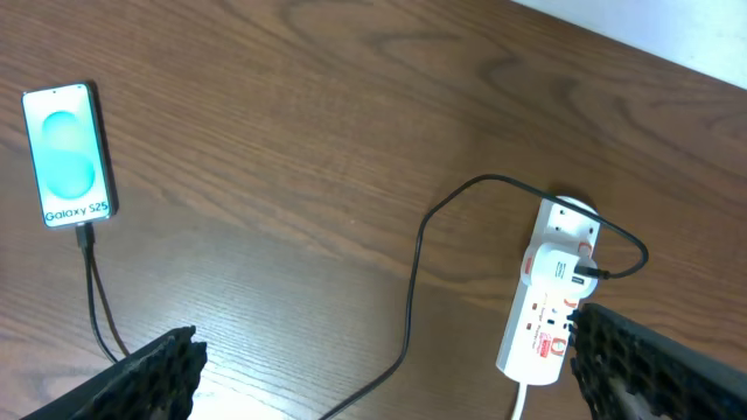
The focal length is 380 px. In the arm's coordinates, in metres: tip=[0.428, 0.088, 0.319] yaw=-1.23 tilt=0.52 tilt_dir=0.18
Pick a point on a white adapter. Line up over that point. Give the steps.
White adapter: pixel (551, 291)
Where the gripper would land: (343, 264)
Error right in the picture ≈ 0.206 m
Error up in the picture ≈ -0.022 m
Picture right, in the arm's axes = (cos(yaw), sin(yaw)) = (cos(-1.23), sin(-1.23)) = (0.334, -0.942)
Picture up, in the arm's axes = (-sin(yaw), cos(yaw)) = (0.942, 0.334)
Move = error right × picture right + error up × picture up = 0.206 × (0.334, -0.942) + (-0.022) × (0.942, 0.334) = (0.048, -0.201) m
Target = tip + move = (0.428, 0.088) + (0.048, -0.201) = (0.476, -0.113) m
Length of the move = √(0.048² + (-0.201)²) = 0.207 m
Lined up to begin with (within 0.02 m)? 0.207 ≥ 0.02, so no
